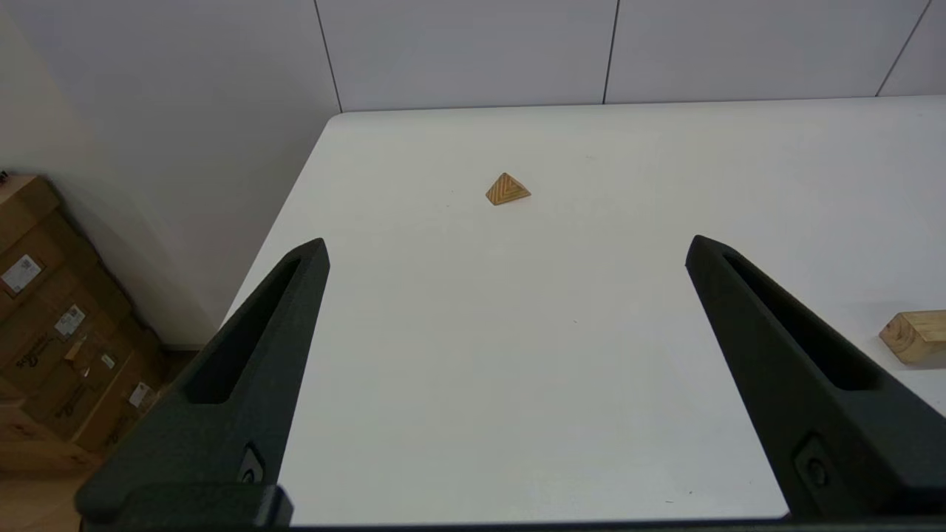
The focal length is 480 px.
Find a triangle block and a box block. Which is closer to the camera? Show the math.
Triangle block: pixel (507, 190), depth ≈ 55.2 cm
Box block: pixel (913, 336), depth ≈ 35.6 cm
Comparison: 35.6 < 55.2
Answer: box block
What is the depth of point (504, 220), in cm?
51.8
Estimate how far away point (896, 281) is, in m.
0.447
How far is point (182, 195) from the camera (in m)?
0.844
